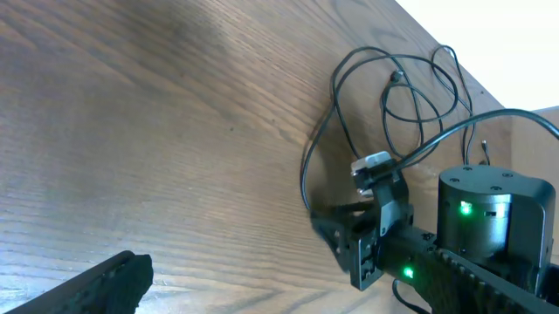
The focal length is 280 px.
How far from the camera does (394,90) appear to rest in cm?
50.5

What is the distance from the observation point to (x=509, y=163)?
819 millimetres

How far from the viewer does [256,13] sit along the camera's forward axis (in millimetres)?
346

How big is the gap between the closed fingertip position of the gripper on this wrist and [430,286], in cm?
4.7

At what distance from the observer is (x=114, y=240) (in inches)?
9.69

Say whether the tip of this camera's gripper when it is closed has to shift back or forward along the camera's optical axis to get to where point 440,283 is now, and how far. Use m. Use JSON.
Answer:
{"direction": "back", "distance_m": 0.018}

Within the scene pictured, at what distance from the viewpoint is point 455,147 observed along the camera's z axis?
0.63 m

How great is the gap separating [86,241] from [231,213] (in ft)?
0.44

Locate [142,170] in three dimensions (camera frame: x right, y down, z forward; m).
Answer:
(-0.128, 0.012, 0.263)

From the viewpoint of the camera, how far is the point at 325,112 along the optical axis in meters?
0.40

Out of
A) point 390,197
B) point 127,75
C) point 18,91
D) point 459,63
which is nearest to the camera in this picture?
point 18,91

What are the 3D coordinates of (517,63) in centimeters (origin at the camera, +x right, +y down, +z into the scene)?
(54.8, -21.9, 65.0)

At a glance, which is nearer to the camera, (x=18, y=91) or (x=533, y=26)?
(x=18, y=91)

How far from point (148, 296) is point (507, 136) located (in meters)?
0.99

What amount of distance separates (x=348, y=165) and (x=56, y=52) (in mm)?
359

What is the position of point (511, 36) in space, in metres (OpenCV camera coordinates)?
(0.473, -0.250, 0.576)

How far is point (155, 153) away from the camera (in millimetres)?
270

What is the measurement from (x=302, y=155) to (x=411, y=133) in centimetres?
26.8

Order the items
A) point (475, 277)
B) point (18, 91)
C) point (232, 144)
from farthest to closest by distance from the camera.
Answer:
point (232, 144) > point (18, 91) > point (475, 277)

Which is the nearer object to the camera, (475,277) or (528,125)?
(475,277)

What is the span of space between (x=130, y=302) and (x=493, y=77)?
0.89 metres

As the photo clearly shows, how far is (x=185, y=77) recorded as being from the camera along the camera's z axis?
29.1 cm

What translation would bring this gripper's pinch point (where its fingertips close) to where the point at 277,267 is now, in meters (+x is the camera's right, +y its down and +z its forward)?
(-0.004, 0.098, 0.245)

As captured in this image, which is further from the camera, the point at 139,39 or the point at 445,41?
the point at 445,41

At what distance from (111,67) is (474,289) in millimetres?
294

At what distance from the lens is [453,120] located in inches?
24.79

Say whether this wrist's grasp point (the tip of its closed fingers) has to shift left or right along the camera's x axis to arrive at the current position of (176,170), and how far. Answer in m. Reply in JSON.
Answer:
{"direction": "left", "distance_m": 0.102}
